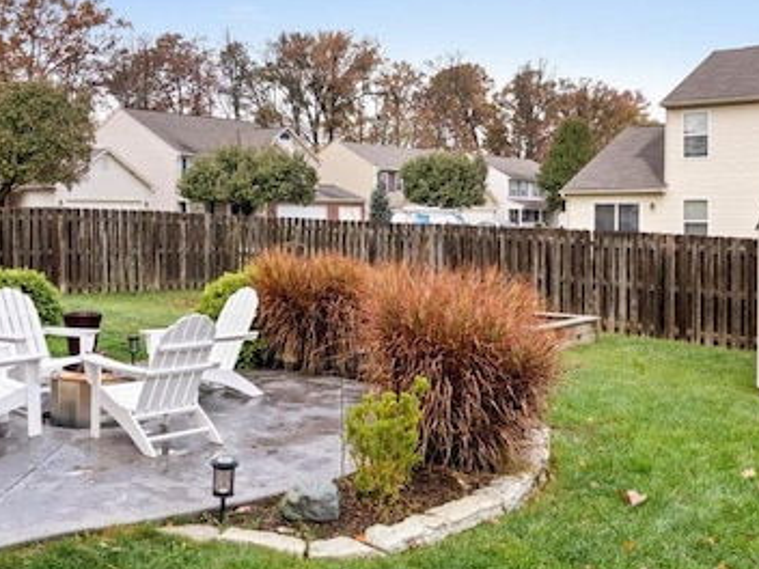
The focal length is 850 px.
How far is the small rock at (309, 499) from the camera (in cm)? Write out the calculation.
Edges: (279, 503), (340, 503)
Real span ≈ 30.0 cm
Span in pixels = 340 − 279 = 61 px
Distance from the camera = focal length × real span / span in pixels = 850 × 30.0 / 61 = 418.0 cm
